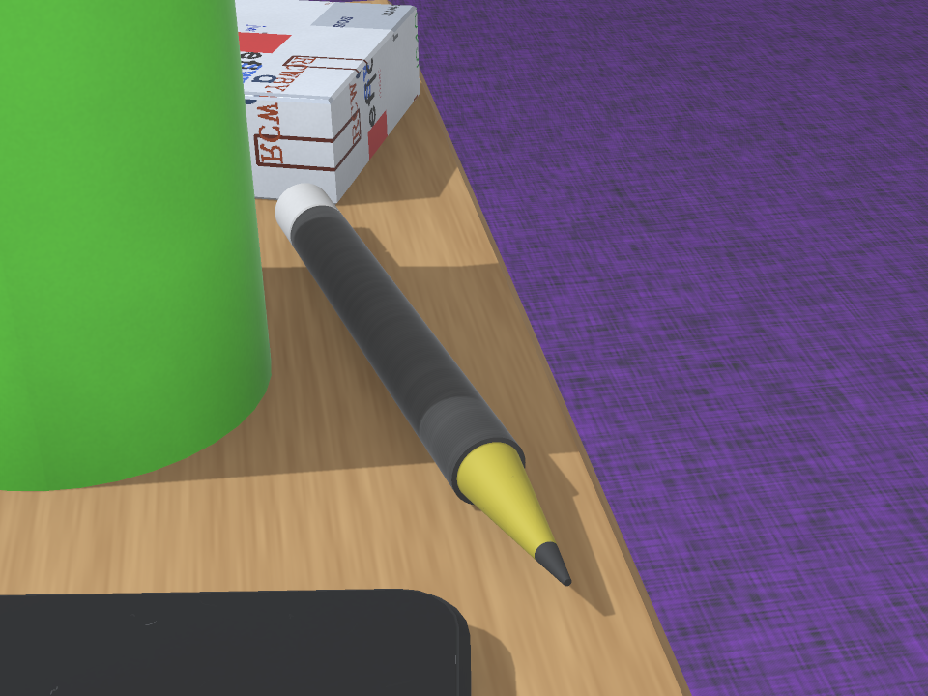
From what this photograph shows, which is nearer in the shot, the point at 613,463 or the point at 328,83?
the point at 328,83

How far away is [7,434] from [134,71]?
0.065 m

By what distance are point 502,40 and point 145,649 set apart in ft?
9.318

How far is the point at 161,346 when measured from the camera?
23.6 cm

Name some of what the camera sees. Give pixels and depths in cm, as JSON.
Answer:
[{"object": "marker", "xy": [420, 374], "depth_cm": 24.7}]

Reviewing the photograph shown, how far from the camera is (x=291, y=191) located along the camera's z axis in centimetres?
31.8

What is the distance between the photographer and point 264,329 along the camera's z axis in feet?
0.868

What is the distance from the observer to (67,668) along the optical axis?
0.623 ft

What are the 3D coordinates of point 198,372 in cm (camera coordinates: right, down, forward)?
(-4.6, 0.4, 24.3)

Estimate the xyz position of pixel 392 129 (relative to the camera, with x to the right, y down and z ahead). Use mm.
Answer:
(-19, -60, 385)

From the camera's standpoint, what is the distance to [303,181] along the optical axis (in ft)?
1.114

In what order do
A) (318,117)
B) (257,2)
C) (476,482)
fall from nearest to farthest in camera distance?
(476,482), (318,117), (257,2)

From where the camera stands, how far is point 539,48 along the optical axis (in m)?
2.892

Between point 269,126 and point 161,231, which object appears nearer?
point 161,231

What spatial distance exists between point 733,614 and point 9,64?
1.241 meters

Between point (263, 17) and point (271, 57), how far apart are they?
35mm

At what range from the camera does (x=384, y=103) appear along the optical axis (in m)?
0.372

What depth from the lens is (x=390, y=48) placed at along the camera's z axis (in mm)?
372
